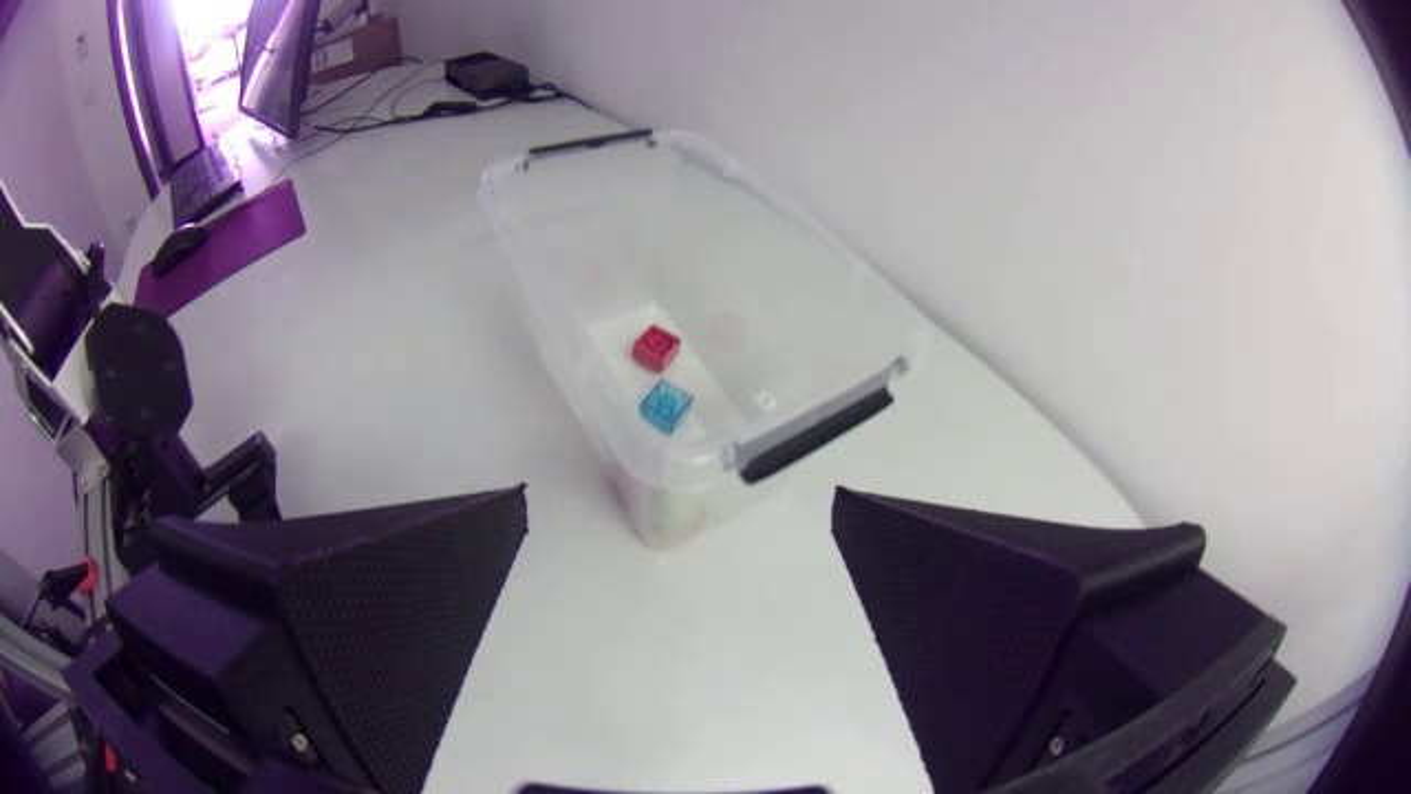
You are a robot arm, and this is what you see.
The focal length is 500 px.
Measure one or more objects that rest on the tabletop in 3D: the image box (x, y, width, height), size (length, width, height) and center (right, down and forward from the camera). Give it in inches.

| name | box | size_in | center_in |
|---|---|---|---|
| clear plastic bin | [481, 130, 445, 417] | [11.5, 7.9, 7.0] | [-1.1, -1.6, 14.0] |

